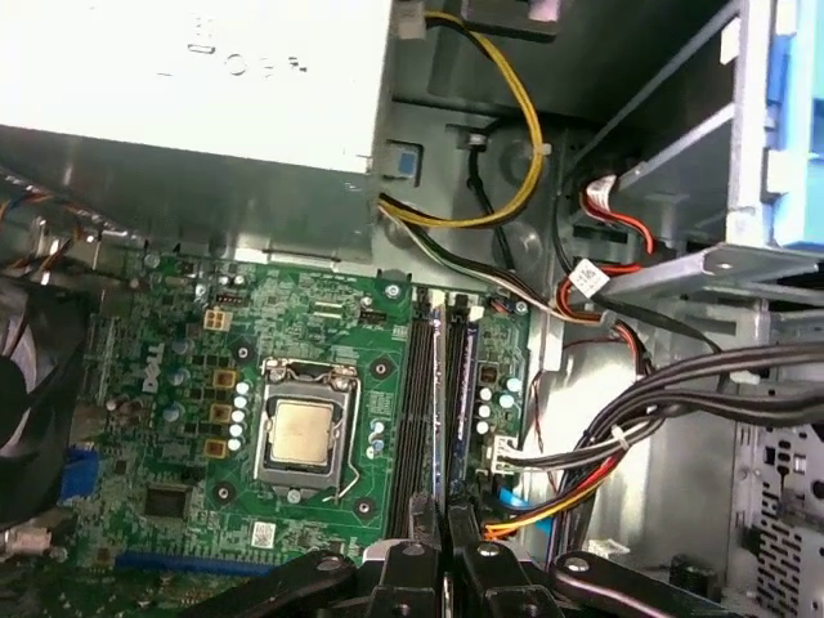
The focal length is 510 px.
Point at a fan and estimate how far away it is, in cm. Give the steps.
Position in the image: (44, 318)
Edge pixels: (44, 286), (44, 510)
Size in pixels = 510 - 286 = 224 px
Real size: about 9.2 cm
Depth = focal length * real size / size in pixels = 510 * 9.2 / 224 = 20.9 cm
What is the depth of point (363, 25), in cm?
14.7
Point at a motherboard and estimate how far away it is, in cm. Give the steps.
Position in the image: (259, 389)
Edge pixels: (97, 408), (482, 445)
Size in pixels = sqrt((482 - 97)^2 + (445 - 408)^2) = 387 px
Real size: about 20.5 cm
Depth = focal length * real size / size in pixels = 510 * 20.5 / 387 = 27.0 cm
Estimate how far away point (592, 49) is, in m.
0.225
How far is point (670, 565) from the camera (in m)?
0.300
